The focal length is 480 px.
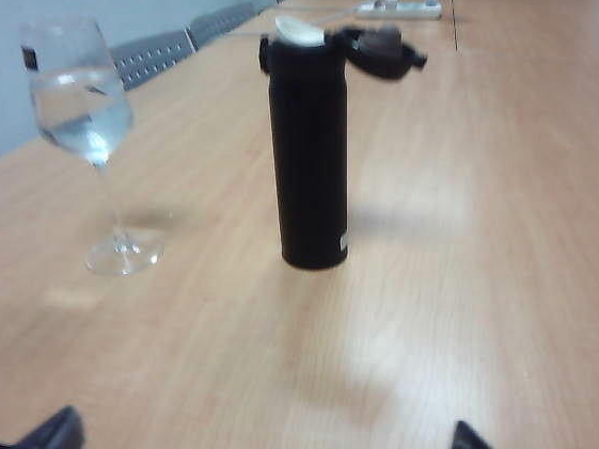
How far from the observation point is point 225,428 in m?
0.314

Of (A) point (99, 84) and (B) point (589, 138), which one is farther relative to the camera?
(B) point (589, 138)

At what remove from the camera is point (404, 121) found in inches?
31.57

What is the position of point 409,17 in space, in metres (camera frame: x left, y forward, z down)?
(-0.380, 1.692, -0.715)

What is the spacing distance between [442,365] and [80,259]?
1.206 ft

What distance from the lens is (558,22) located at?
1463 millimetres

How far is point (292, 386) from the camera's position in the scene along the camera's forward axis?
13.39 inches

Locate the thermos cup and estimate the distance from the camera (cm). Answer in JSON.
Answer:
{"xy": [308, 161], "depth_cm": 40.4}

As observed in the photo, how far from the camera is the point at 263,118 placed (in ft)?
2.805

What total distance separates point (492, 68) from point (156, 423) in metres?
1.010

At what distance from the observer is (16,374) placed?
0.367m

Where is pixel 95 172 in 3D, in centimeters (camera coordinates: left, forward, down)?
(28.8, 69.5, -7.4)

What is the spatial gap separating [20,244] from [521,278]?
20.16 inches

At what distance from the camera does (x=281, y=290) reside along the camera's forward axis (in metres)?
0.437

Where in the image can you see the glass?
(81, 107)

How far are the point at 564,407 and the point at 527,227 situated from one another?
0.233 meters

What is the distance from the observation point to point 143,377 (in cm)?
35.7

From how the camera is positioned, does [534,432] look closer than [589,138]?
Yes
